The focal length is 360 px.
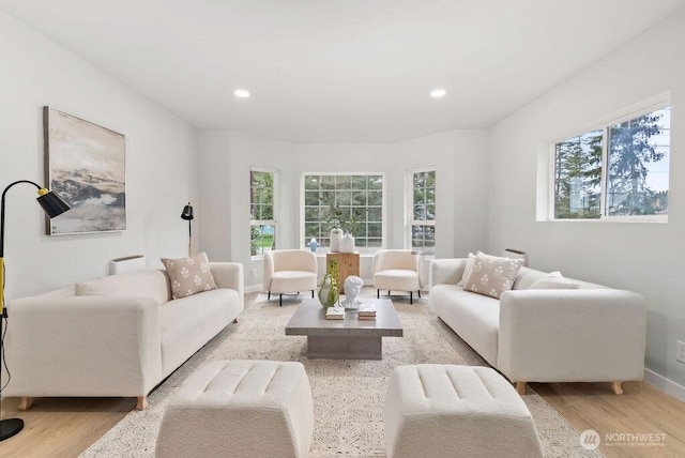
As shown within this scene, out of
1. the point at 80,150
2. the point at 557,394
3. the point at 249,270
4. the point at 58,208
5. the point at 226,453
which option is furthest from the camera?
the point at 249,270

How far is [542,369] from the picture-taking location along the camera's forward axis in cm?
233

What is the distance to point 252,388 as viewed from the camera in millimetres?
1577

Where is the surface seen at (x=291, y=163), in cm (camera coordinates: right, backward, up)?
(-89, -629, 115)

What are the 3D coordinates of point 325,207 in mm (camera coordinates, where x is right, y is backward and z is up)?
(-297, -6465, 393)

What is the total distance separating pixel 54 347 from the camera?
2.11 m

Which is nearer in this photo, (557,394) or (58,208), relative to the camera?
(58,208)

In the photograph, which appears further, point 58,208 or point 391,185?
point 391,185

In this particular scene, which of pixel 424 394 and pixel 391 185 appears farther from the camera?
pixel 391 185

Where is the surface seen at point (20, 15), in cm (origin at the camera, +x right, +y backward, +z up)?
(-211, -236, 140)

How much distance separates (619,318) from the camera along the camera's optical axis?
2311 mm

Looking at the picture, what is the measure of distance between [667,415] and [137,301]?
3.21 metres

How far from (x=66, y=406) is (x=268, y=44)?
9.15 ft

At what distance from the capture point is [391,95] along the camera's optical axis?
387cm

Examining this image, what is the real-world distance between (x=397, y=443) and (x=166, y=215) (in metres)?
3.96

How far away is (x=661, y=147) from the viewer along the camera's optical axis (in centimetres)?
260

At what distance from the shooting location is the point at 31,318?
2.10 m

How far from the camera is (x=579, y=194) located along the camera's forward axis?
3516mm

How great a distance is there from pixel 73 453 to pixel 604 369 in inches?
121

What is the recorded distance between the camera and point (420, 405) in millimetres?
1457

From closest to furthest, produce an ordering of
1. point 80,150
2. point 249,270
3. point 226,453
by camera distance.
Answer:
point 226,453
point 80,150
point 249,270

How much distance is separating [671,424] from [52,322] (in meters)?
3.59

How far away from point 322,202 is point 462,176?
242cm
